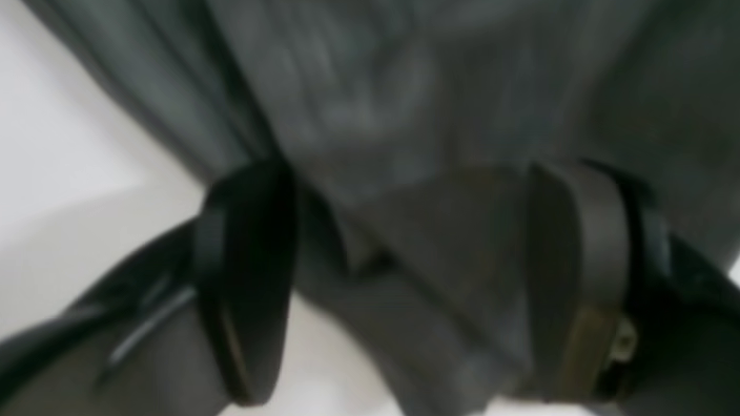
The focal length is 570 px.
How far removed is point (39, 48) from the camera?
0.131 meters

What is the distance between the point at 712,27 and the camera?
0.325ft

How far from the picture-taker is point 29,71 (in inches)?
5.23

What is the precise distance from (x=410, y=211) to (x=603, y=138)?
41mm

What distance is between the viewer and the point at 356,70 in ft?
0.355

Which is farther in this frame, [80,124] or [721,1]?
[80,124]

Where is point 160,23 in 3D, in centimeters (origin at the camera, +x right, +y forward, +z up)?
(-3.9, 11.3, 3.4)

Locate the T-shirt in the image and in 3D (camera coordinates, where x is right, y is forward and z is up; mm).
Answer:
(476, 4), at (20, 103, 37)

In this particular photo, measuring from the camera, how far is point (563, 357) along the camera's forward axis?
8.2 cm

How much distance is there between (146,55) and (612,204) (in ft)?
0.291

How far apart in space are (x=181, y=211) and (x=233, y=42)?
0.050m

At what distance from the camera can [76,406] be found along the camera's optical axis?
0.068 meters

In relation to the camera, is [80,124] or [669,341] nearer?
[669,341]

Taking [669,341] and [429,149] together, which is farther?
[429,149]

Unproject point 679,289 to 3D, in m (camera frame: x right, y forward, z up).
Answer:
(0.042, 0.072, -0.011)

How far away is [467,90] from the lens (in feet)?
0.357

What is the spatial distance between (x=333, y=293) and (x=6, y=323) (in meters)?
0.096

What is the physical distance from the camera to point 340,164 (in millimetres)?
112
